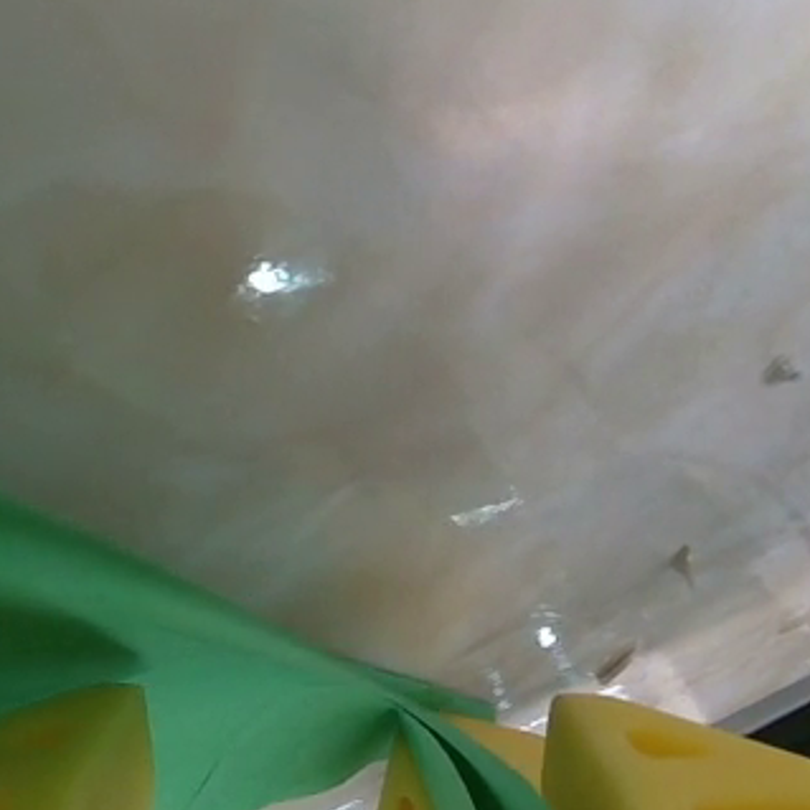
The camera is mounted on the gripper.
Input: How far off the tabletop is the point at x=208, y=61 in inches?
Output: 0.0 inches.
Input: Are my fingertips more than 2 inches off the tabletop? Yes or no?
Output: No.
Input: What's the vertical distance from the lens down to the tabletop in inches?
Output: 2.2 inches.
